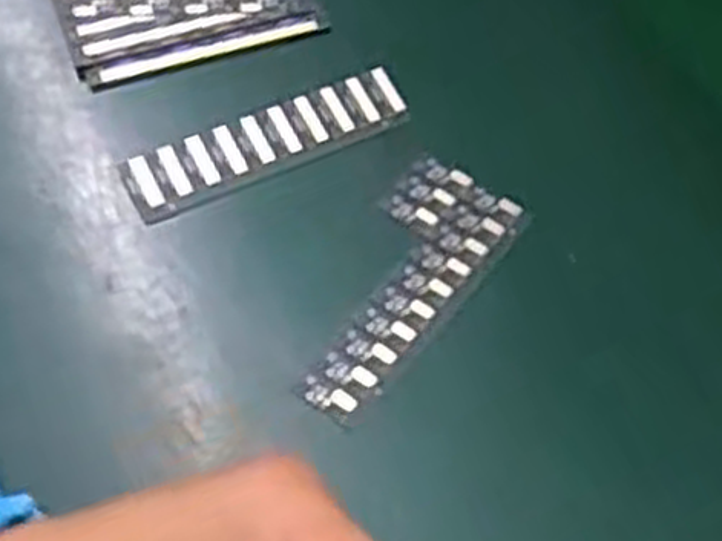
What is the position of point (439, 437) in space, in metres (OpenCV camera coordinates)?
(0.024, 0.050, 0.359)

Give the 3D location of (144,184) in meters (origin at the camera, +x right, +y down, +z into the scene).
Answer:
(-0.072, -0.029, 0.402)

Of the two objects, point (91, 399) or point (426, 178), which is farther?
point (426, 178)

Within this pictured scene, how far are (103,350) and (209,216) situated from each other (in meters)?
0.058

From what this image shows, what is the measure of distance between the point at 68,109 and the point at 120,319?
3.48 inches

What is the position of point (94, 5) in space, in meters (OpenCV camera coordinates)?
(-0.098, -0.097, 0.443)

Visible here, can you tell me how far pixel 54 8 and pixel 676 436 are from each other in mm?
267

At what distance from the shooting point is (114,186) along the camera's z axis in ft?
1.316

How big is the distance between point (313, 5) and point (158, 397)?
0.167 meters

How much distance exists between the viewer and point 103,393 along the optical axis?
0.368m

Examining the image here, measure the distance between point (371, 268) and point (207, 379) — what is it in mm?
64

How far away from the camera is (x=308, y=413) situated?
36.2 centimetres

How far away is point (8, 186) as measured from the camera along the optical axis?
1.317ft

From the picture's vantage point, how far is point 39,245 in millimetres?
391

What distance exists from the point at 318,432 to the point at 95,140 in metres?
0.134

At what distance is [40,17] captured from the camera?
0.440m

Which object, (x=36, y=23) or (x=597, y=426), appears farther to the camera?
(x=36, y=23)

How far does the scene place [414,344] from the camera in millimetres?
372

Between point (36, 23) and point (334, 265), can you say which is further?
point (36, 23)

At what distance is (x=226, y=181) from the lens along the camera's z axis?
0.407 meters

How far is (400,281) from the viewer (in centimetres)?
38.4
